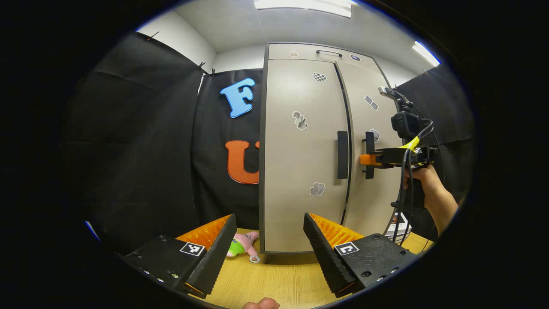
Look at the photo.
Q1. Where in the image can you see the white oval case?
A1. can't see any white oval case

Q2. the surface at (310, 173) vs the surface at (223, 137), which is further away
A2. the surface at (223, 137)

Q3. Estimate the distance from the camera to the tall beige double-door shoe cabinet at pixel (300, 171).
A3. roughly 37.3 centimetres

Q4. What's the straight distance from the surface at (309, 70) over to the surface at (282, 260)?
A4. roughly 82.0 centimetres

